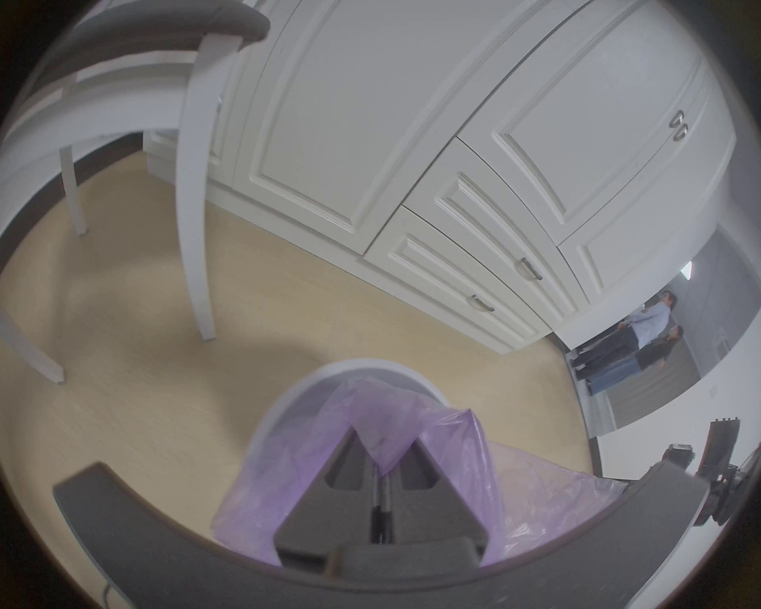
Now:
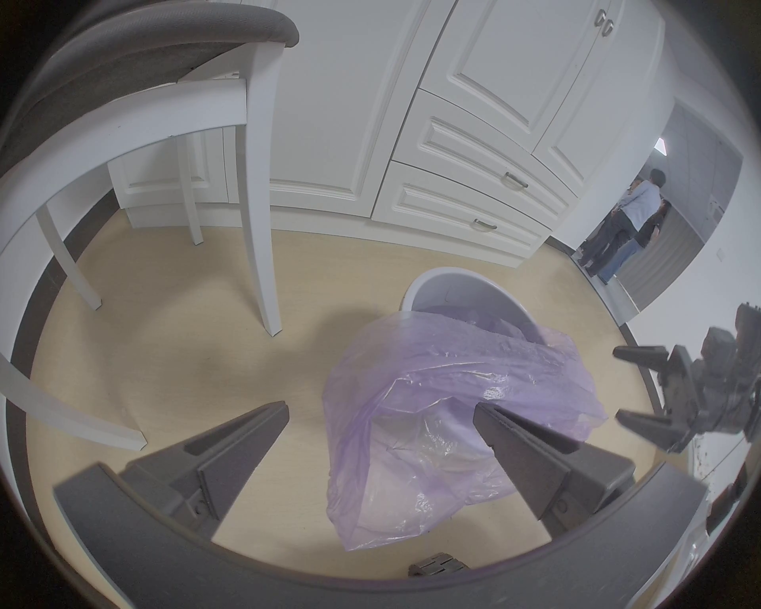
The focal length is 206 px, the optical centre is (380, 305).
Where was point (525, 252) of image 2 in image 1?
[516, 343]
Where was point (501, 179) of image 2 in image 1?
[515, 263]
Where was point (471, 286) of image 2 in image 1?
[410, 387]
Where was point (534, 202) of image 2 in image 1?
[543, 297]
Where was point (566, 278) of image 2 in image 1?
[552, 377]
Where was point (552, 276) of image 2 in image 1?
[538, 372]
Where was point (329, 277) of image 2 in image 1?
[292, 301]
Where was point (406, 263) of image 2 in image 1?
[382, 316]
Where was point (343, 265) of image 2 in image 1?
[313, 294]
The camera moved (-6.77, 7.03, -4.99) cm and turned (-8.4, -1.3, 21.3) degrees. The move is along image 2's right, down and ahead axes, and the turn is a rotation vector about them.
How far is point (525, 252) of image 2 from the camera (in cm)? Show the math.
In image 1: (516, 343)
Lens distortion: too large to triangulate
Estimated depth ≈ 80.7 cm
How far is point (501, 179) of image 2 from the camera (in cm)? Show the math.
In image 1: (515, 263)
Lens distortion: too large to triangulate
Estimated depth ≈ 51.0 cm
